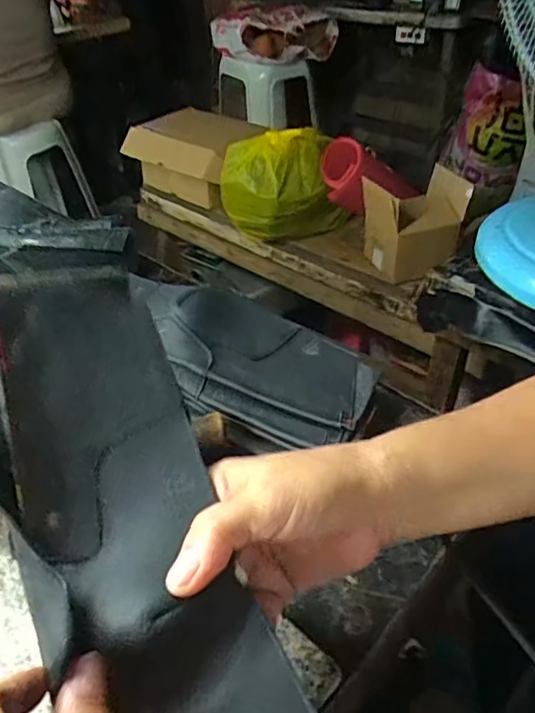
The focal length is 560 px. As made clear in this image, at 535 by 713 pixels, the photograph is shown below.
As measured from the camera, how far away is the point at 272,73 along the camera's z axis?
2.077 meters

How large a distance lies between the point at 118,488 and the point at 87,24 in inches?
99.57

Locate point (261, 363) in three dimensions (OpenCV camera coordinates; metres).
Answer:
(-0.005, 0.006, 0.448)

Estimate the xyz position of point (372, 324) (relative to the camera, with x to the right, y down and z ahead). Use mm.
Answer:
(206, -63, 1110)

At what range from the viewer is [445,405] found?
2.846 feet

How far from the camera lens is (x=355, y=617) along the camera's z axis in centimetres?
33.7

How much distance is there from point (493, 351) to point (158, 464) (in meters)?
0.575

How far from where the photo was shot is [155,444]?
273 mm

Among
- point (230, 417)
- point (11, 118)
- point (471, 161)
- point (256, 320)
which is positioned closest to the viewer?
point (230, 417)

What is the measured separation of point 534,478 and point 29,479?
0.247 metres

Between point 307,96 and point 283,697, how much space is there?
2.328 meters

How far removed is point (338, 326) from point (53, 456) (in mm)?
1087

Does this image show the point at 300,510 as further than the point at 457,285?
No

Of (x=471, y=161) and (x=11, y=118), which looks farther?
(x=471, y=161)

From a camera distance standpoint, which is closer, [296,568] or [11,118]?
[296,568]

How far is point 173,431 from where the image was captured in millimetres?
276

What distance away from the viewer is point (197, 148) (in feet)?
4.258

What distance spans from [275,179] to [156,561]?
0.969m

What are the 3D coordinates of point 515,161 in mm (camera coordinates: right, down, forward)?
(803, -631, 1822)

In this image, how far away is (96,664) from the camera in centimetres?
21.6

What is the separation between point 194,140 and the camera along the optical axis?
131.1 cm

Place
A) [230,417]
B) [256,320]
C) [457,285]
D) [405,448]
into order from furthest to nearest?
[457,285] > [256,320] > [230,417] > [405,448]

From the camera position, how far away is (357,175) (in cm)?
101.5
